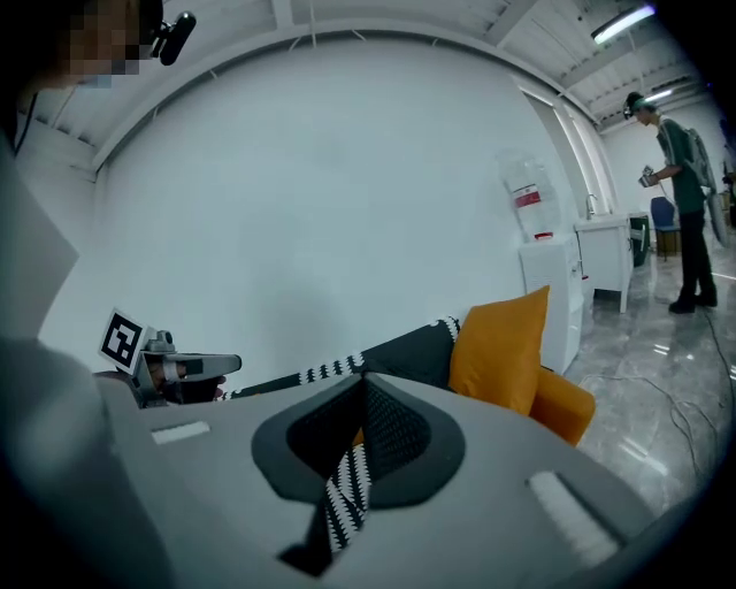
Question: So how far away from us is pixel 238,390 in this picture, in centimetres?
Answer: 74.2cm.

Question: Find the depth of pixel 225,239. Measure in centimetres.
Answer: 68.3cm.

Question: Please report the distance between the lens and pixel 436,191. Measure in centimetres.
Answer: 80.5cm.

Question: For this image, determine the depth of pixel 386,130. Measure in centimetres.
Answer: 73.6cm.

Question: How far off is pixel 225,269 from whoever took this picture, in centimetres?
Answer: 69.6cm.

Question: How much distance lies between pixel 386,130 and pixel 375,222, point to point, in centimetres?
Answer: 55.3cm.

